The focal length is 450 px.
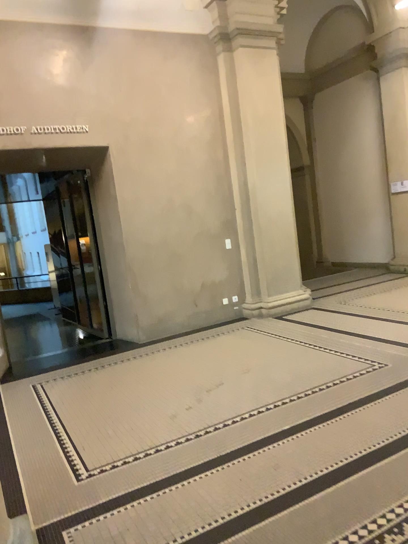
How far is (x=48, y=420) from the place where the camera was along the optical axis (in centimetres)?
395

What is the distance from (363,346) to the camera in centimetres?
482

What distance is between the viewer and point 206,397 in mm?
4062

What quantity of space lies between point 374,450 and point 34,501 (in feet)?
6.93

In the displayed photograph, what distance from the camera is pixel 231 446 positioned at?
123 inches

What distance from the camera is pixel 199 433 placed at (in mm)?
3377

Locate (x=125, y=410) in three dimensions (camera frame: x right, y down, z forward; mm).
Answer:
(-689, 1278, 4004)

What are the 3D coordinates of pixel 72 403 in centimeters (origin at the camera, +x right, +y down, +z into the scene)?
(-125, 132, 431)

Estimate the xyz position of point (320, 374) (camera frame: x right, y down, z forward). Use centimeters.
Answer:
(111, 101, 423)

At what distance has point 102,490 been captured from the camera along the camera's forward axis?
277cm

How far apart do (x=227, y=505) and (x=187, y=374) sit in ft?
7.70

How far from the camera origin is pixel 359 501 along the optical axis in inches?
92.0

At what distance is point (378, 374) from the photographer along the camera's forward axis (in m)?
4.06

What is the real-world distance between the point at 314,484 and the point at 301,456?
308mm

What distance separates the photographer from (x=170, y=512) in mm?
2463
